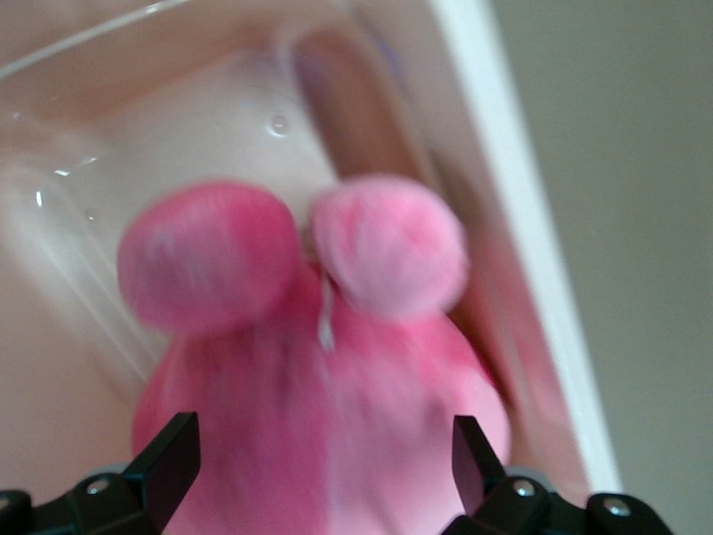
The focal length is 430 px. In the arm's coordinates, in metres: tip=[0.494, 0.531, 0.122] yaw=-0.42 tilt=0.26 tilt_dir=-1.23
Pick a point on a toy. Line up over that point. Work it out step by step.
Toy: pixel (325, 372)
Spot straight below the gripper: (330, 426)
Error right in the image ≈ 0.000 m
Error up in the image ≈ 0.017 m
Image right, in the arm's axes = (cos(yaw), sin(yaw)) = (cos(-0.42), sin(-0.42)) = (0.913, -0.408)
Image up, in the arm's axes = (-sin(yaw), cos(yaw)) = (0.408, 0.913)
Move = error right · image right + error up · image up = 0.000 · (0.913, -0.408) + 0.017 · (0.408, 0.913) = (0.007, 0.016) m
Target = tip + move = (0.494, 0.531) + (0.007, 0.016) = (0.501, 0.547) m
Length of the move = √(0.007² + 0.016²) = 0.017 m
Lined up to begin with (within 0.02 m)? 0.017 < 0.02, so yes
